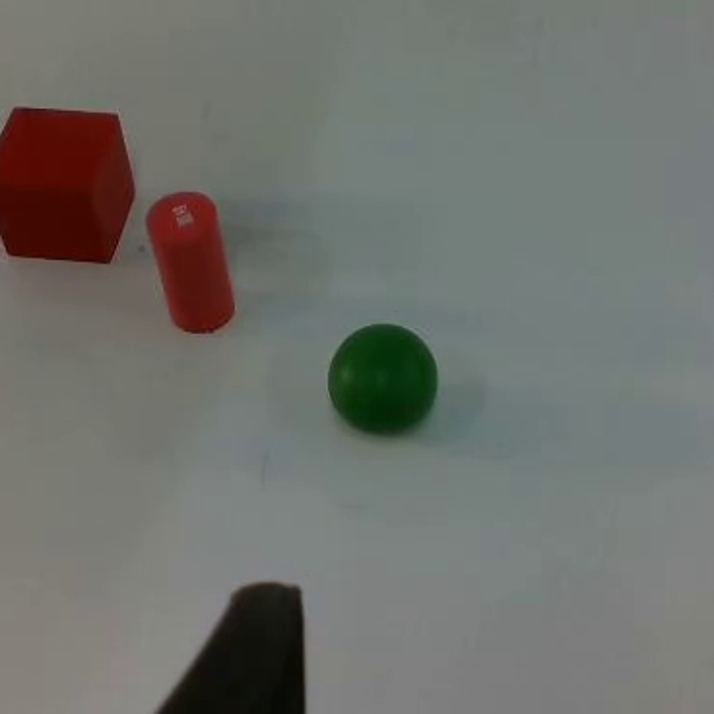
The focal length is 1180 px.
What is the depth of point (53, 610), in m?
0.422
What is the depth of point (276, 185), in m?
0.563
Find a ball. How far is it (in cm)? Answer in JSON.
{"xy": [383, 369], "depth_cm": 44.5}
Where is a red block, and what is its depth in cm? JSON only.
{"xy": [55, 179], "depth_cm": 50.0}
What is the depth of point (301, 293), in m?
0.516
